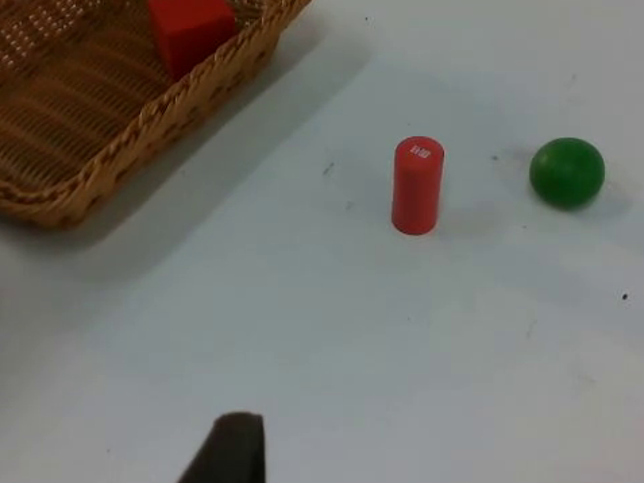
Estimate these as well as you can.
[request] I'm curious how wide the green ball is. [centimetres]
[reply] 4.3 cm
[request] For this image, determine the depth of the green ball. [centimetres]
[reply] 50.5 cm
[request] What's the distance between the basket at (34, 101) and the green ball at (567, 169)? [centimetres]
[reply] 37.8 cm
